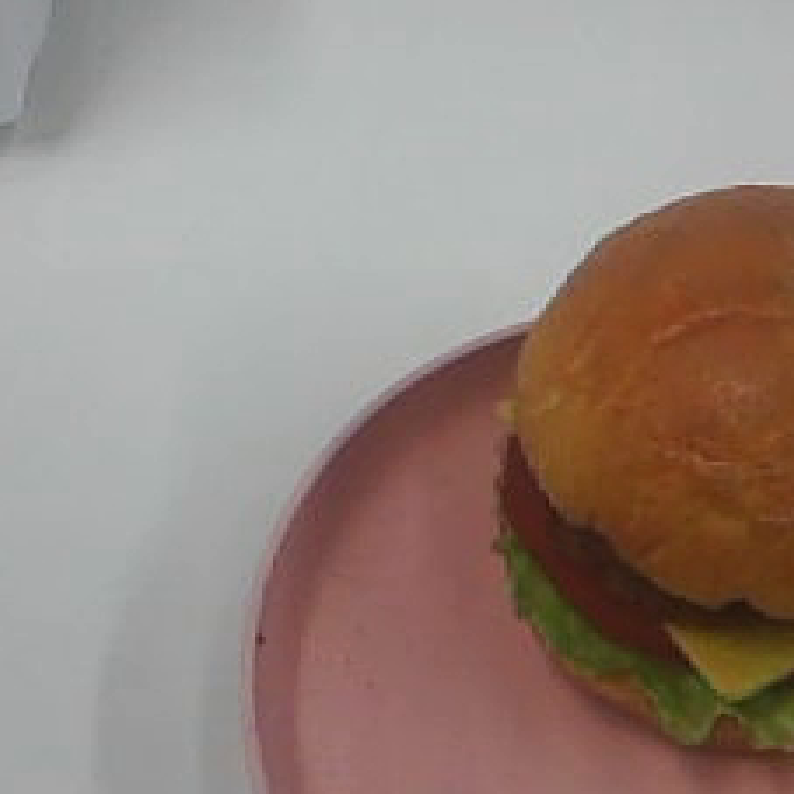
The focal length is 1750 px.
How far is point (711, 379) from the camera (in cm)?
33.8
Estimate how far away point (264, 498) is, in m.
0.430
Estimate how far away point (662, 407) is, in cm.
34.1
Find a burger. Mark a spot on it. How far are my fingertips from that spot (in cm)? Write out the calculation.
Where the fingertips would meet: at (354, 775), depth ≈ 12.0 cm
Burger: at (774, 414), depth ≈ 33.4 cm
Forward = object depth − fingertip depth = 33.4 − 12.0 = 21.4 cm
Right of the fingertips ≈ 8.1 cm
Down from the fingertips ≈ -1.3 cm
Total distance = √(forward² + right² + down²) = √(21.4² + 8.1² + (-1.3)²) = 22.9 cm
